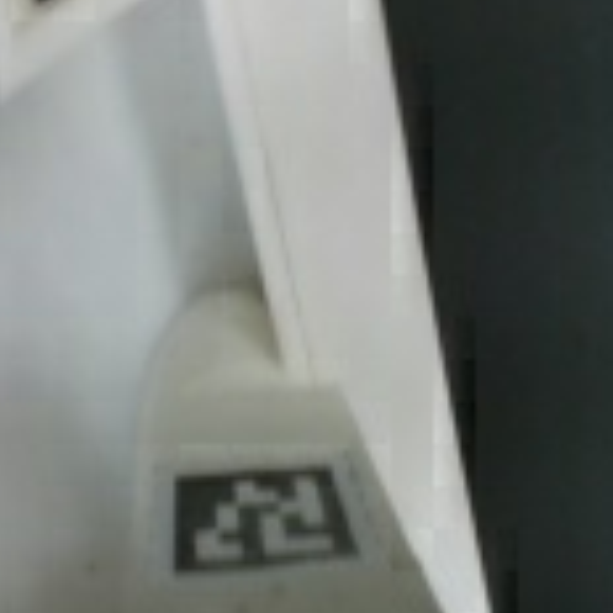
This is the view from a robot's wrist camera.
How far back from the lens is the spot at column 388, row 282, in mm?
around 137 millimeters
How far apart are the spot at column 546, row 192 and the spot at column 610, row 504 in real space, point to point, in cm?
around 4.3 centimeters
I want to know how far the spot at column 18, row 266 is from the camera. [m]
around 0.152 meters
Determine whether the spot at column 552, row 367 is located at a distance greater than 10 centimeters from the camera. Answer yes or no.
yes
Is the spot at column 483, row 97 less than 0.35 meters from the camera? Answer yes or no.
yes
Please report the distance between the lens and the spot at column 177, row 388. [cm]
around 14.2 centimeters
